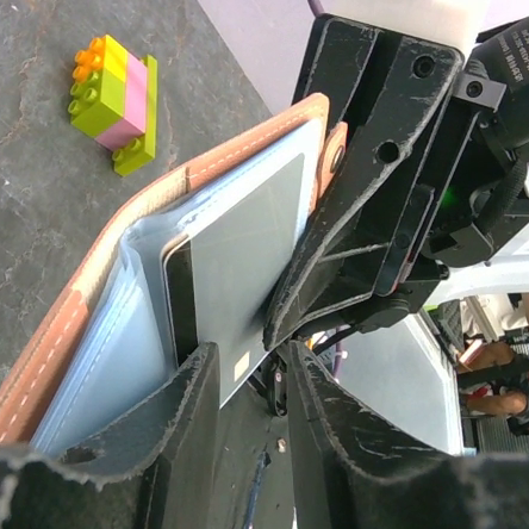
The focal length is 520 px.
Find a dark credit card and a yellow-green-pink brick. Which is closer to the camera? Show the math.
Dark credit card: pixel (238, 256), depth ~ 13.6 cm
Yellow-green-pink brick: pixel (116, 89), depth ~ 34.2 cm
Compare the depths: 13.6 < 34.2
Closer: dark credit card
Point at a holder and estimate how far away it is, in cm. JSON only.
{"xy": [60, 334], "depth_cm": 9.8}
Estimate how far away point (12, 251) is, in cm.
27.4
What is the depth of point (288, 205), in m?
0.15
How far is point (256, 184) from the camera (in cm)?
12.8
